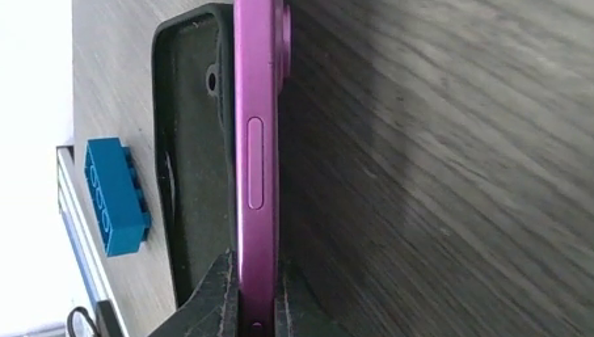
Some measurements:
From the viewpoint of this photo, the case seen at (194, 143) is 0.233 m away.
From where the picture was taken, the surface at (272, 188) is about 0.111 m away.
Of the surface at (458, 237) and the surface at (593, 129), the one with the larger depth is the surface at (458, 237).
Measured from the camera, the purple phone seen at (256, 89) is 0.109 m away.
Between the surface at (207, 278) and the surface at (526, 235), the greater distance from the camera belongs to the surface at (207, 278).
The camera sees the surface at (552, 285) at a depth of 0.100 m.
